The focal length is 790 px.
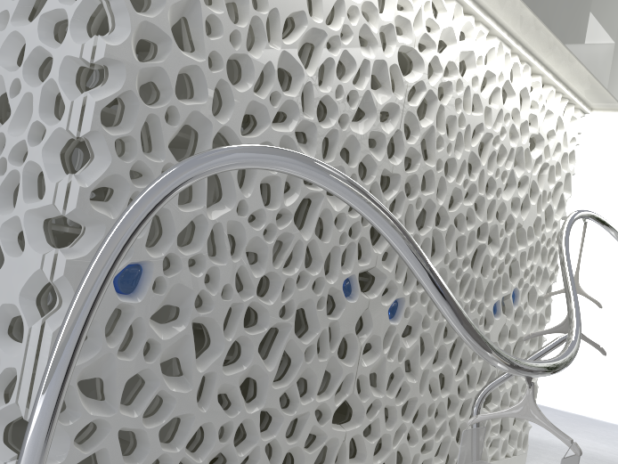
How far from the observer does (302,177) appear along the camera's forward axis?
194cm

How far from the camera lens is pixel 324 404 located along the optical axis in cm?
418

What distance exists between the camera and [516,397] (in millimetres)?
6413

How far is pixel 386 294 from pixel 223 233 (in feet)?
4.99

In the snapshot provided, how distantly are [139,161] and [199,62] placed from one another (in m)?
0.49

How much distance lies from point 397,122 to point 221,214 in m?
1.45

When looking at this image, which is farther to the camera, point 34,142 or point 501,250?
point 501,250

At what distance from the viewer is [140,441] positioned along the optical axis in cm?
319

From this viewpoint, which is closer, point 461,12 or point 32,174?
point 32,174

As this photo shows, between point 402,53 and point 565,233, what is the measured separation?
4.71 feet

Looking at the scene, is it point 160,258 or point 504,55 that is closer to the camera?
point 160,258

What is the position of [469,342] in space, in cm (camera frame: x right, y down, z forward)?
(47, 32, 229)

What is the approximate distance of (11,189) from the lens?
3.08 meters

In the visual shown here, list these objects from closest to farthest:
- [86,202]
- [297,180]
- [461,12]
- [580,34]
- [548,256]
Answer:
[86,202] → [297,180] → [461,12] → [580,34] → [548,256]

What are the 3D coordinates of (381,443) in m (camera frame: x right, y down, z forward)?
(0.46, 1.34, 4.93)

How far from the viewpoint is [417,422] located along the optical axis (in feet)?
16.7

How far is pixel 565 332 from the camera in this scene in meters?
3.89

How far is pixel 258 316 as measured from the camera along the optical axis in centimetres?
371

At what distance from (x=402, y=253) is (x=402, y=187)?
8.11ft

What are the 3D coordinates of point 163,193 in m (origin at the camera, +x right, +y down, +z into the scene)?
(-0.33, -0.09, 1.81)

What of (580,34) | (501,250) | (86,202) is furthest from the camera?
(501,250)

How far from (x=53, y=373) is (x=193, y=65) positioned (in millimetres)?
1699

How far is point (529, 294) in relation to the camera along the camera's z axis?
6.47 meters
